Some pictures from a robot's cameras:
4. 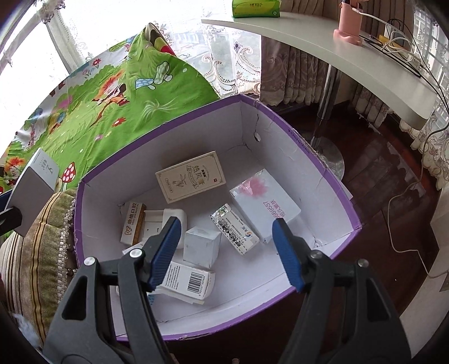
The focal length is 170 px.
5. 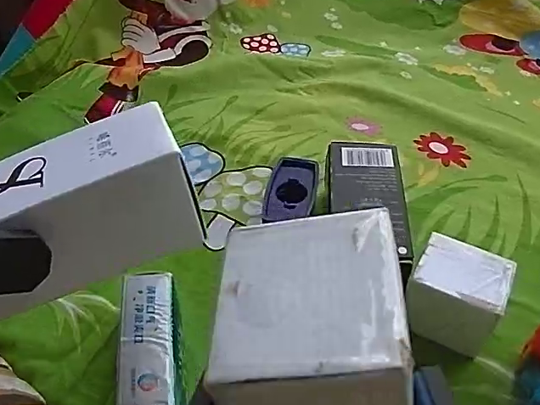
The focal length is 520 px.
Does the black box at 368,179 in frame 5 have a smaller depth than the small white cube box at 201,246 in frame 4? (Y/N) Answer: N
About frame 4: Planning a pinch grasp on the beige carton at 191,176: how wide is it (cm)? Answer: About 5.2 centimetres
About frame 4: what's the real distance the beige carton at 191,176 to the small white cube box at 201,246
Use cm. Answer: About 10.1 centimetres
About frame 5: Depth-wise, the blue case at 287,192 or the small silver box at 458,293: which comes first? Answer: The small silver box
